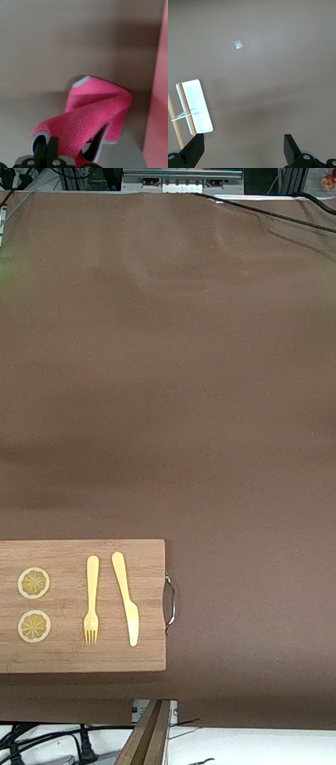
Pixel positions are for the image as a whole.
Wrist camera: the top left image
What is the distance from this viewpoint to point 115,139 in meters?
0.311

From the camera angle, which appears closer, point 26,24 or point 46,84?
point 26,24

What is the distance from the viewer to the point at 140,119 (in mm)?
311

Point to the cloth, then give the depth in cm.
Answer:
[98, 112], 20.6 cm

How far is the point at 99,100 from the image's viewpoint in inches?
10.77

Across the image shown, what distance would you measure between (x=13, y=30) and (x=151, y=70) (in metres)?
0.192

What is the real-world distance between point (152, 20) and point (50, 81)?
0.153m

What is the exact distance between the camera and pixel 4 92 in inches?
10.70

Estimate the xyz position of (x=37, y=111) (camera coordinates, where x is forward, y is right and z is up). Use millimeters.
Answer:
(289, -71, -41)

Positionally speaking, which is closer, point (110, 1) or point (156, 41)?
point (110, 1)

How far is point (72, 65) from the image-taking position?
0.263 m

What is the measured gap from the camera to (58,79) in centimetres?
27.0

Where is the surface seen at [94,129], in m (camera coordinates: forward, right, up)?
(0.189, 0.009, -0.043)

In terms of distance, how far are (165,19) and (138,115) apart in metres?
0.142

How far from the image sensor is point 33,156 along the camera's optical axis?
12.7 centimetres

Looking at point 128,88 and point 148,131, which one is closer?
point 128,88

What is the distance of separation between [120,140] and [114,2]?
0.213 meters

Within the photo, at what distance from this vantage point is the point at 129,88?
28.6 cm
